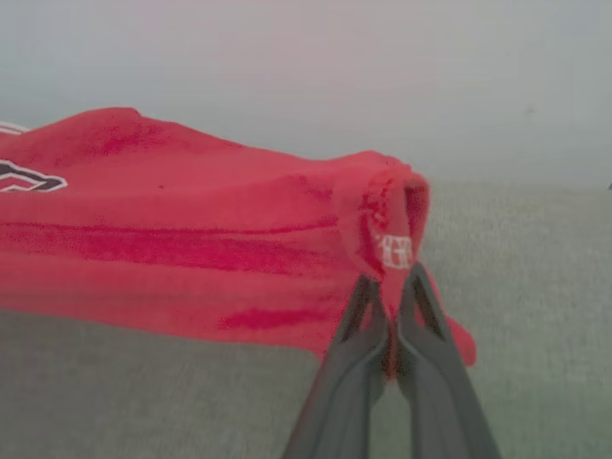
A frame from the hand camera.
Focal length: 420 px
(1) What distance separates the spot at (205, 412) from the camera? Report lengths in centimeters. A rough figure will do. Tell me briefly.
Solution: Close to 19 centimeters.
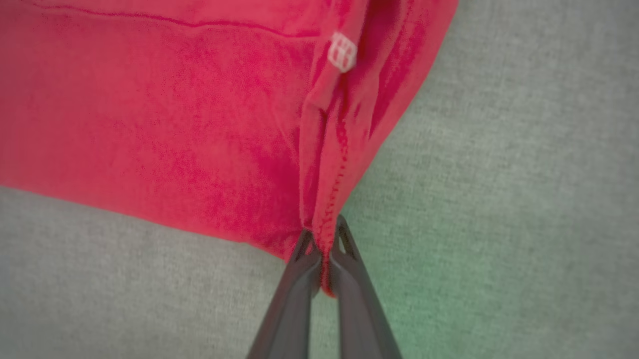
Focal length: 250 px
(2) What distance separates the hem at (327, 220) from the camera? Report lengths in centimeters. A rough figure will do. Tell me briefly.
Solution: Close to 9 centimeters.
